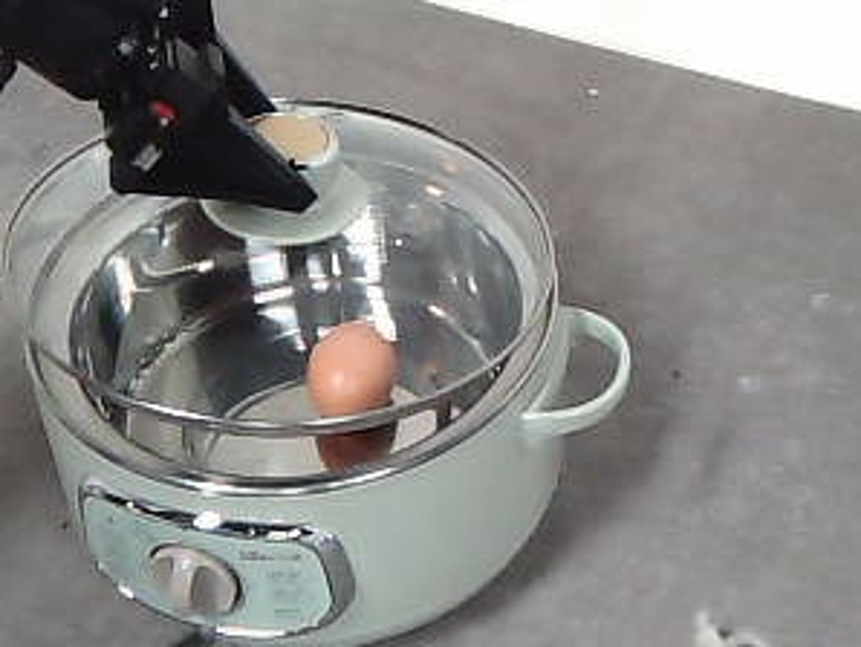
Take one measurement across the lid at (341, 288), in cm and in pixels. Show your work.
Physical size ≈ 23.3 cm
Edges: (33, 352), (550, 245)
Apparent size = √((550 - 33)² + (352 - 245)²) = 528 px
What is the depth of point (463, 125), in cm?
87.3
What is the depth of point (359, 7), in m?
0.97
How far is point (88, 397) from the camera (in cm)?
56.3
